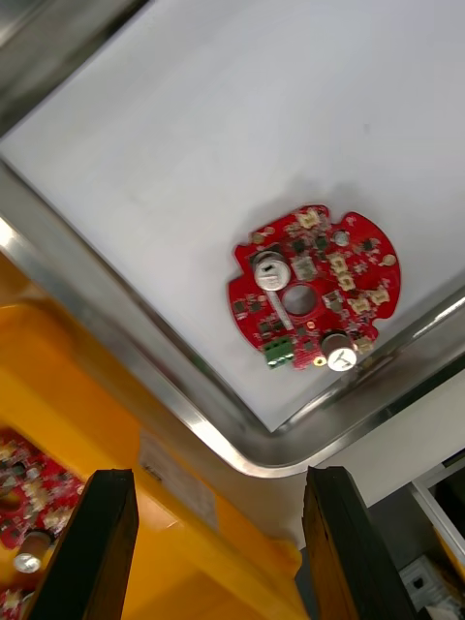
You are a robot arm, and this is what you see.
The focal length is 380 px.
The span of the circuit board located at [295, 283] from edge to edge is 3.5 inches.
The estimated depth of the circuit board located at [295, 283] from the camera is 7.9 inches.
